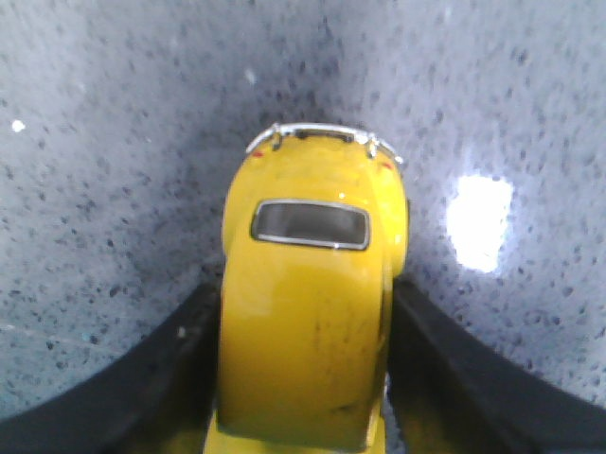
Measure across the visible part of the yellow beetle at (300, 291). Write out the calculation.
Physical size ≈ 3.4 cm
Endpoints: (222, 285), (391, 298)
Size in pixels = sqrt((391 - 222)^2 + (298 - 285)^2) = 169 px
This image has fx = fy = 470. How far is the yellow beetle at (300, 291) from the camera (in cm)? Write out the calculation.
Distance from the camera = focal length * physical size / size in pixels = 470 * 3.4 / 169 = 9.5 cm
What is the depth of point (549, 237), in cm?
12.2
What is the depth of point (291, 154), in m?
0.102
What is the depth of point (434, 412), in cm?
7.1
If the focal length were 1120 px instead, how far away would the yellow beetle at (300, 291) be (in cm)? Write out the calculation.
Distance from the camera = focal length * physical size / size in pixels = 1120 * 3.4 / 169 = 22.5 cm
